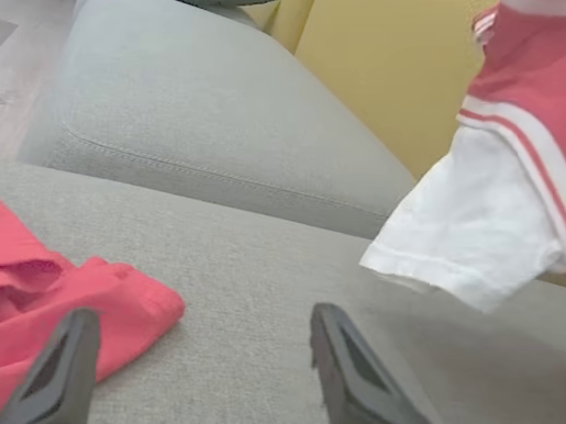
viewer distance to pixel 179,320 ... 28 centimeters.
3D distance between pixel 244,144 and pixel 147,23 ... 54 centimeters.
pixel 102,216 distance to camera ... 36 centimeters.
depth to pixel 244,144 ... 67 centimeters.
3D dist pixel 494,97 to pixel 179,320 ... 22 centimeters.
